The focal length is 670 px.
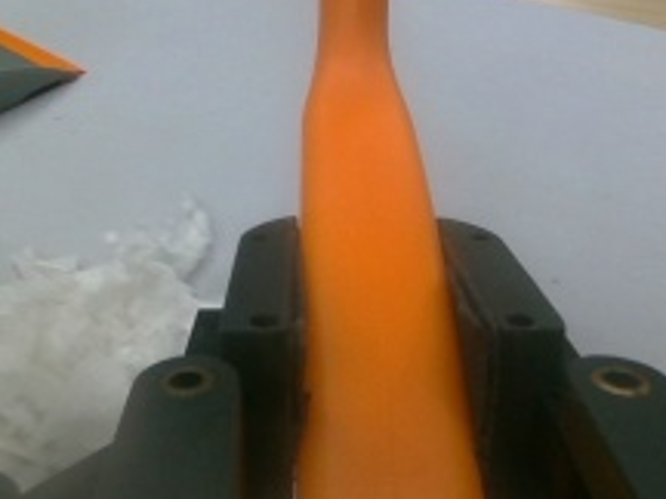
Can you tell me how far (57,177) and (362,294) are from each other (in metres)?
0.242

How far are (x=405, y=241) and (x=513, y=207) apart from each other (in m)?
0.171

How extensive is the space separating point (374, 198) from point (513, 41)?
276mm

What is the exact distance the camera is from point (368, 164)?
9.4cm

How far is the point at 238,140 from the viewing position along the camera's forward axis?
29.8 cm

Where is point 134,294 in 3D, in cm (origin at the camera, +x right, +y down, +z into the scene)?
(-6.6, 1.5, 22.0)

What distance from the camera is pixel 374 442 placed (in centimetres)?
7.7

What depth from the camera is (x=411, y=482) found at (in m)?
0.073

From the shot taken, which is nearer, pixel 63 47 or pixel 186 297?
pixel 186 297

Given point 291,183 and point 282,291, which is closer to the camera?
point 282,291

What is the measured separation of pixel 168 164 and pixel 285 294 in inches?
8.63

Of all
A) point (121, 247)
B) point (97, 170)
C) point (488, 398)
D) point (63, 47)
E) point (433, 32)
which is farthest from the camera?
point (63, 47)

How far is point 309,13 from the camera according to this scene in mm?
380

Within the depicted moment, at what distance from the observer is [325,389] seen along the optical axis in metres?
0.082

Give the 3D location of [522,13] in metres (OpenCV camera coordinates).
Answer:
(0.100, -0.125, 0.355)

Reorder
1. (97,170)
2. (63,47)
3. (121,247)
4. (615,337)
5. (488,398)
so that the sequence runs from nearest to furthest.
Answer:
1. (488,398)
2. (615,337)
3. (121,247)
4. (97,170)
5. (63,47)

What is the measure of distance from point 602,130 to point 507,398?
9.09 inches

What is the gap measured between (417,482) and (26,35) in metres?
0.415

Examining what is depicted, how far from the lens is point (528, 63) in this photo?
0.321 meters

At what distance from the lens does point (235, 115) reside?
0.312m

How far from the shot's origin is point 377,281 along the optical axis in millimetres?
88

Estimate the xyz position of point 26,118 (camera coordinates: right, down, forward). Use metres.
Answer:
(-0.155, -0.066, 0.330)
